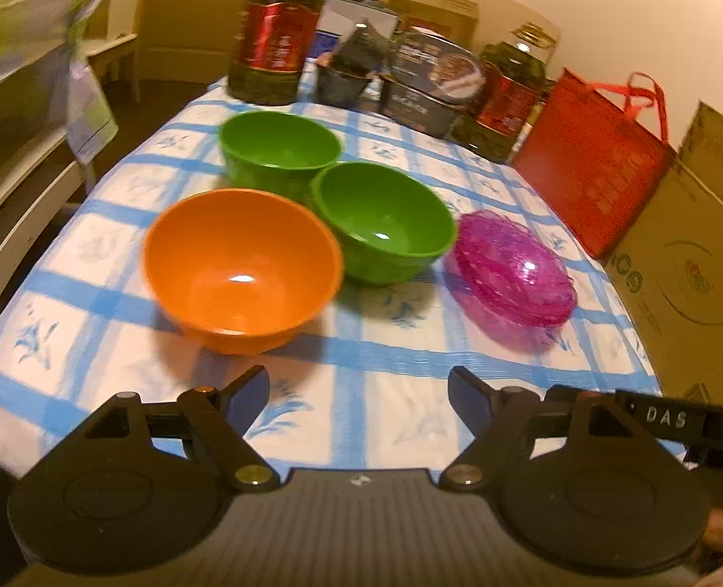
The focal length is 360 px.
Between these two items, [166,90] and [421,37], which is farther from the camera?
[166,90]

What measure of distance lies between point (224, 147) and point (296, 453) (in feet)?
0.991

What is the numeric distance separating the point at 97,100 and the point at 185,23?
1363 mm

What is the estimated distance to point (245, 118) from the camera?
1.312ft

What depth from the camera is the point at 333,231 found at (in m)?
0.308

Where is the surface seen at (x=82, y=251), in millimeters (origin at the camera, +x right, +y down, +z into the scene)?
(-284, -41, 283)

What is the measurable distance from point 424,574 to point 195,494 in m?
0.040

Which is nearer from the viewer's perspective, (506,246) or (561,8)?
(506,246)

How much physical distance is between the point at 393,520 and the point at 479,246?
17.54 inches

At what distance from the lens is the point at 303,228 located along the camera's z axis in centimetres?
30.1

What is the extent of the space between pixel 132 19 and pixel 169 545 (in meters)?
1.887

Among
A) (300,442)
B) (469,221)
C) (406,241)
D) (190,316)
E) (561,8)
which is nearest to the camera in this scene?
(300,442)

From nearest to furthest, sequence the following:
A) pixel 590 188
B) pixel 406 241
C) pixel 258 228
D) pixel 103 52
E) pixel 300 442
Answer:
pixel 300 442 < pixel 258 228 < pixel 406 241 < pixel 590 188 < pixel 103 52

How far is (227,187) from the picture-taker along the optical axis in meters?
0.412

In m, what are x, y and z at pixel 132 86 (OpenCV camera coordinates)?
(-1.155, -1.030, 1.309)

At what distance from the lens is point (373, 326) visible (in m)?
0.341

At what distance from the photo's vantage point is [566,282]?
1.383 feet

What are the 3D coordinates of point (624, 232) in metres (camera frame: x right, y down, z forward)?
(0.514, -0.115, 0.557)

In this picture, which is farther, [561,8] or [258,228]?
[561,8]

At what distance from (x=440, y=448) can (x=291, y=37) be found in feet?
2.223

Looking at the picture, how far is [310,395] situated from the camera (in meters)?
0.277

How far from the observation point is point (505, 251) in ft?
1.530

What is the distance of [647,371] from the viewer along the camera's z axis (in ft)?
1.407
